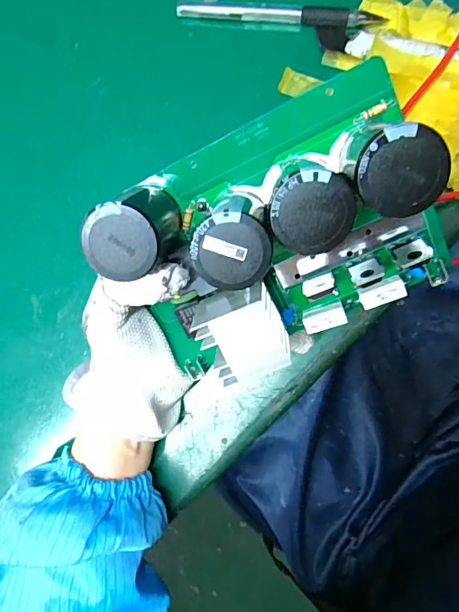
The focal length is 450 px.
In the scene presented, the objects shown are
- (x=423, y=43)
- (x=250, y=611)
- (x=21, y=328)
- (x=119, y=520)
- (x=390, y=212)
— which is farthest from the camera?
(x=250, y=611)

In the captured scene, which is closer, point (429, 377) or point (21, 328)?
point (21, 328)

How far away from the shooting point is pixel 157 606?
30.3cm

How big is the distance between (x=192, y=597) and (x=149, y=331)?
42.54 inches

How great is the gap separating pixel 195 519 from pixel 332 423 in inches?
32.81

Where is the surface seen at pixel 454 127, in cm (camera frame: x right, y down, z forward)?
(13.7, -10.8, 28.0)

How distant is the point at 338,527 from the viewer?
0.407 m

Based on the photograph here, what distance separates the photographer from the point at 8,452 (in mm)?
327

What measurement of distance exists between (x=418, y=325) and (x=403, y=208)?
266mm

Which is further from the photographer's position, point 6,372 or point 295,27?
point 6,372

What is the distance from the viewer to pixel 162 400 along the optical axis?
0.281 metres

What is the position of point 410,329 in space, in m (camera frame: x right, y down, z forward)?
(0.165, 0.021, 0.416)

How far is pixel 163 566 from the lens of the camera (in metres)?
1.092

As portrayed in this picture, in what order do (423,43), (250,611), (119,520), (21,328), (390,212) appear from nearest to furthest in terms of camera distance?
(390,212) → (119,520) → (423,43) → (21,328) → (250,611)

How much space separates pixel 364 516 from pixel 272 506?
0.082 m

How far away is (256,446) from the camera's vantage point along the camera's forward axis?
0.381 metres

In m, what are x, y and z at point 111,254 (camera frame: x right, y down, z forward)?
(-0.049, -0.022, 0.191)

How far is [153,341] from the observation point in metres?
0.252

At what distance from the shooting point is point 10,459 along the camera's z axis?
0.326 metres

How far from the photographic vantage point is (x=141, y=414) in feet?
0.889

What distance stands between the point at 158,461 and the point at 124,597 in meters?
0.082

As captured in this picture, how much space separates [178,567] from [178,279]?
109.4cm

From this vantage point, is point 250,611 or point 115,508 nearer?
point 115,508
